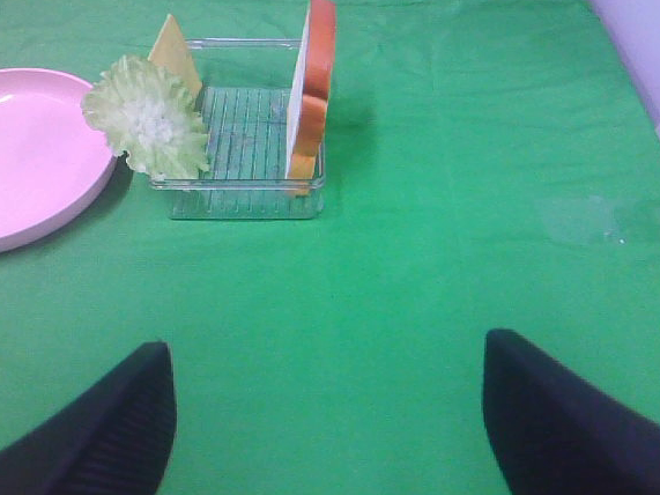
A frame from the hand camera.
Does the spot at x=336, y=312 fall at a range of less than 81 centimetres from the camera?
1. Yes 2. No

1

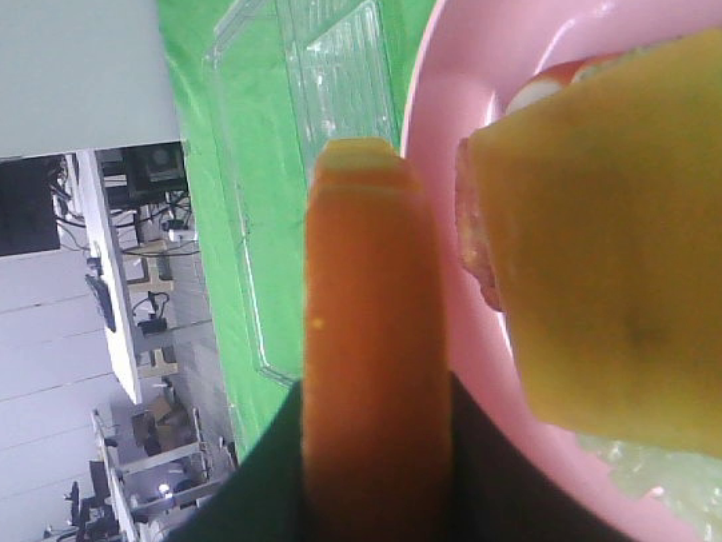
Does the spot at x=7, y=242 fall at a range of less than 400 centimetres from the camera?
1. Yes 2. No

1

